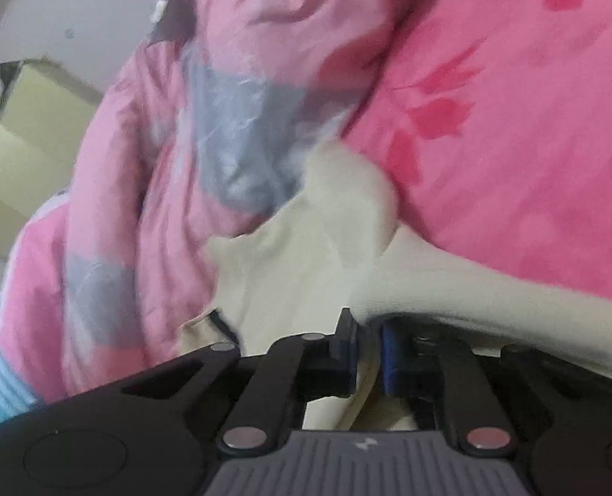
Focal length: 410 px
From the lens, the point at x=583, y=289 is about 11.5cm away.
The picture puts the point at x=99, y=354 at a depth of 58.8cm.
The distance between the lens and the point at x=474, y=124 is 21.9cm.
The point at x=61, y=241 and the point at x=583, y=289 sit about 75.3cm from each other.
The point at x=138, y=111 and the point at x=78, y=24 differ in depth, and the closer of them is the point at x=138, y=111.
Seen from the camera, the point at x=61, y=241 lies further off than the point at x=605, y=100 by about 51.4cm.
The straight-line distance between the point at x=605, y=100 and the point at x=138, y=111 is 70.3cm.
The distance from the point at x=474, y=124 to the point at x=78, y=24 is 259.6cm.
